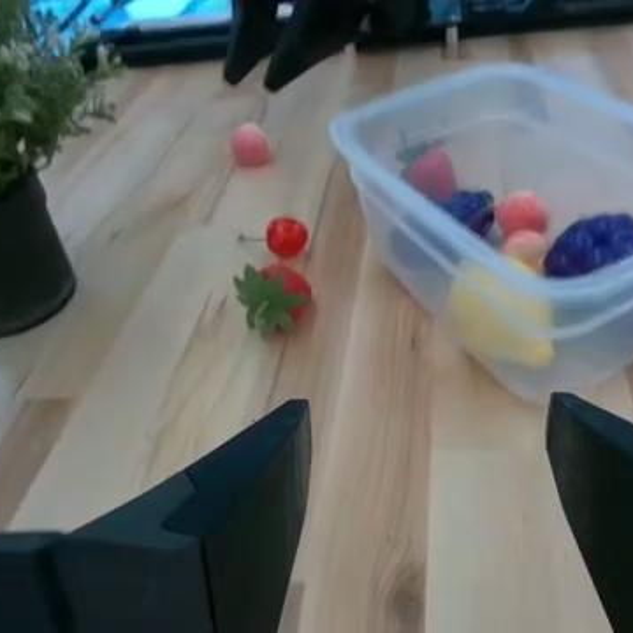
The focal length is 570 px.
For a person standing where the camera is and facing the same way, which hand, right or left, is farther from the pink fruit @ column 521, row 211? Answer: left
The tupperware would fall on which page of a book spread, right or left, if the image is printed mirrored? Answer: left
